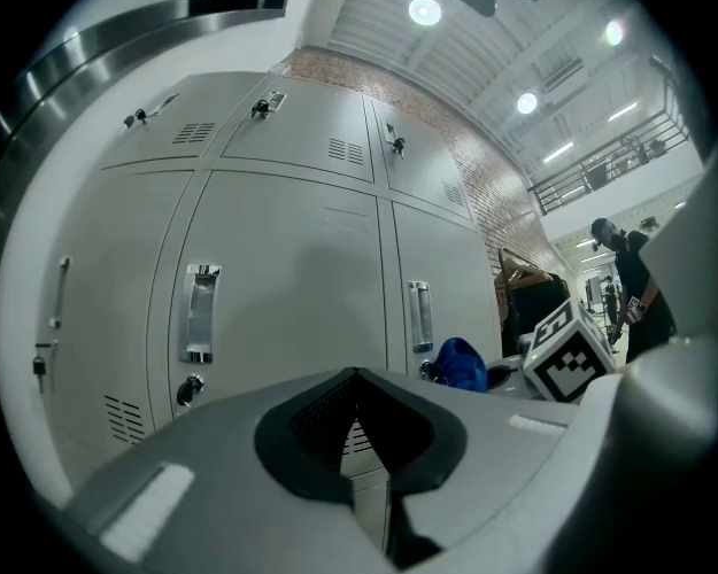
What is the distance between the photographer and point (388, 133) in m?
0.357

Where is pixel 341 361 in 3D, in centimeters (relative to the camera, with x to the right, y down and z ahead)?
(-2.0, 8.8, 19.5)

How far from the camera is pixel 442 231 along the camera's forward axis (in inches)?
12.85

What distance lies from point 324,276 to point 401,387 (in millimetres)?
161

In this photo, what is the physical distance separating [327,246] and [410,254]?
136 millimetres

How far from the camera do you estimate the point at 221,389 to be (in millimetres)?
137

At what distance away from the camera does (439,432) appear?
45 mm

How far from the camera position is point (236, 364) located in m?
0.151

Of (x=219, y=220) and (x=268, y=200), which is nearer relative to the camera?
(x=219, y=220)

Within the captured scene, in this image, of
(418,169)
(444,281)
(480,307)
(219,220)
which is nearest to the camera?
(219,220)

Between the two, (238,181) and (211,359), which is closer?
(211,359)

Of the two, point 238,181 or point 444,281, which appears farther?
point 444,281

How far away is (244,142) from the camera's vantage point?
203mm

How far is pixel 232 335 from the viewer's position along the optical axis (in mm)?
156

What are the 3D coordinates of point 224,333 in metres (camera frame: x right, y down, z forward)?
(-0.142, 0.050, 0.153)

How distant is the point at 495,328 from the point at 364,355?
328mm

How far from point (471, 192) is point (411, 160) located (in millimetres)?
2075

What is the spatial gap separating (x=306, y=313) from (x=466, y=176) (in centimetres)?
268.5

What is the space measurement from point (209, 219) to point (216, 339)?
145mm

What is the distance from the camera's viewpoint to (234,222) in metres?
0.180

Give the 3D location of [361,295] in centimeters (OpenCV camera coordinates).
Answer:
(0.3, 1.1, 22.4)

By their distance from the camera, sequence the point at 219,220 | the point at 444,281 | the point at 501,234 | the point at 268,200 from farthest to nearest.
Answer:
the point at 501,234 → the point at 444,281 → the point at 268,200 → the point at 219,220

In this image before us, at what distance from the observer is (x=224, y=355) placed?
0.485 feet
